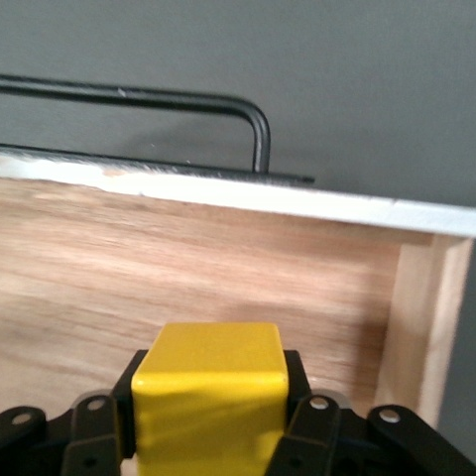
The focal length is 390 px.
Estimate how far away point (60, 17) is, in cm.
29.1
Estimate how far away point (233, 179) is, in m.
0.142
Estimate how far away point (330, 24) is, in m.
0.278
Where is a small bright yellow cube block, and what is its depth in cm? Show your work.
Position in the image: (210, 386)
Edges: (134, 399), (286, 399)
Size in pixels = 286 - 134 = 152 px
Real size ≈ 4.8 cm
Distance = focal length · real size / size in pixels = 390 · 4.8 / 152 = 12.3 cm
